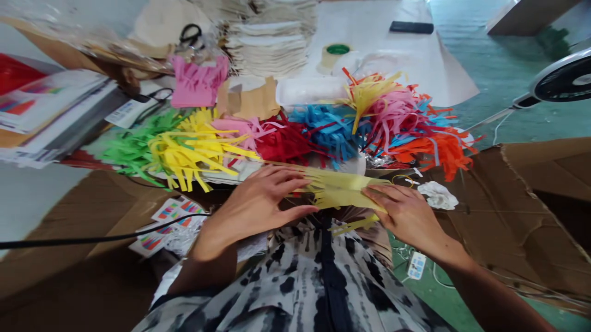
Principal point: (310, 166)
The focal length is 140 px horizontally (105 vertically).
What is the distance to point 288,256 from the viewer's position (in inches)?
14.16

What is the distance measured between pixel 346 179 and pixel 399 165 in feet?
2.640

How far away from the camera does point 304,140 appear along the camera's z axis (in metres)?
0.338

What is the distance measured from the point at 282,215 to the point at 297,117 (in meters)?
0.301

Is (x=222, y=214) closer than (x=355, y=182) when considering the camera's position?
Yes

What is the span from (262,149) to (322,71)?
17.09 inches

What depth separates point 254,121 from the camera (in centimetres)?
39.4

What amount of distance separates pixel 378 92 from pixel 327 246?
0.524m

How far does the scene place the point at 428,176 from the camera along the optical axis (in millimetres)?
595

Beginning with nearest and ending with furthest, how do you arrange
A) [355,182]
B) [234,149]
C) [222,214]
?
1. [222,214]
2. [355,182]
3. [234,149]

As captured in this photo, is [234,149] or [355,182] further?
[234,149]

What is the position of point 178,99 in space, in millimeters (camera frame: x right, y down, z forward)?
(-411, -277, 452)

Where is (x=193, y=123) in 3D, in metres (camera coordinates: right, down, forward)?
(-0.349, -0.173, 0.433)

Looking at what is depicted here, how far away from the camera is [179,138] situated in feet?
1.206

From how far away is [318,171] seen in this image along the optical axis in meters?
0.351

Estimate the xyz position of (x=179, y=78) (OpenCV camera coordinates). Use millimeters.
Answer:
(-426, -382, 472)

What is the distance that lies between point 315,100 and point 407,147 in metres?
0.313

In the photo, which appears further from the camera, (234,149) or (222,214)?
(234,149)

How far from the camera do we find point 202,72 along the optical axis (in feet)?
1.658

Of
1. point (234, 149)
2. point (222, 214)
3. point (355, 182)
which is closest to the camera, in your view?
point (222, 214)

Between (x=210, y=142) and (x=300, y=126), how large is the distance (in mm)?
241

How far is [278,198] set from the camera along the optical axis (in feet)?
0.669

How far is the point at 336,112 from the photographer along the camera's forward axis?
0.368 m
